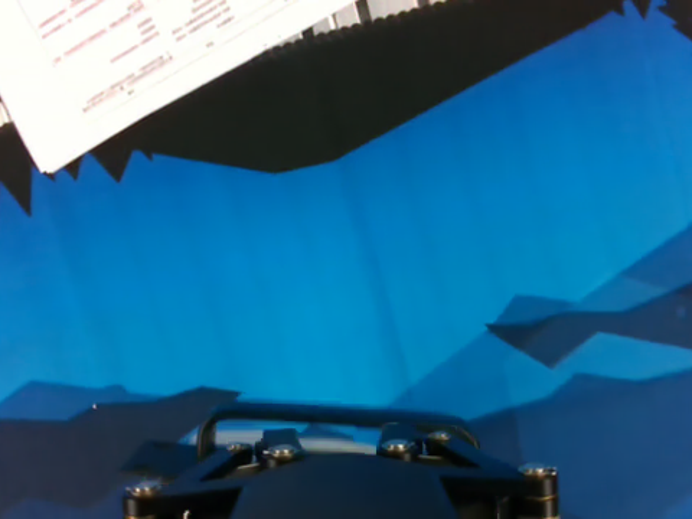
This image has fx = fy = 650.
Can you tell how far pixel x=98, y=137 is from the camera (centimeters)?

46.2

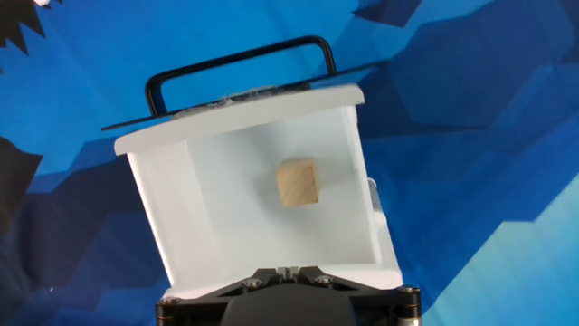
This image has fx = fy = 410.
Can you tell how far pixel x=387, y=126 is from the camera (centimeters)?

43.8

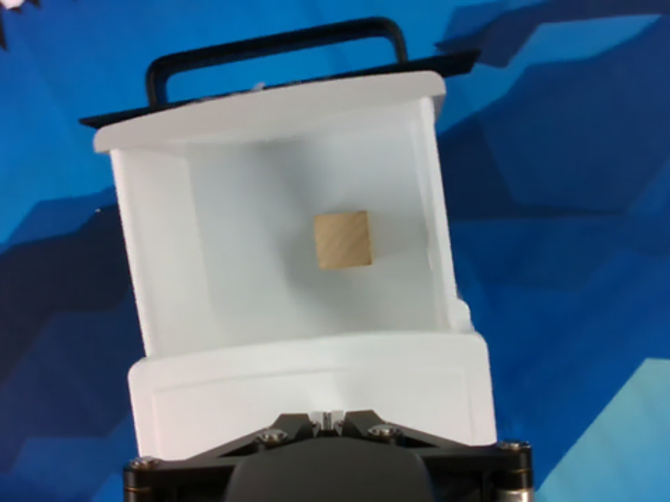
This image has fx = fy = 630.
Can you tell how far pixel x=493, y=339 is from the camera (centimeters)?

48.7

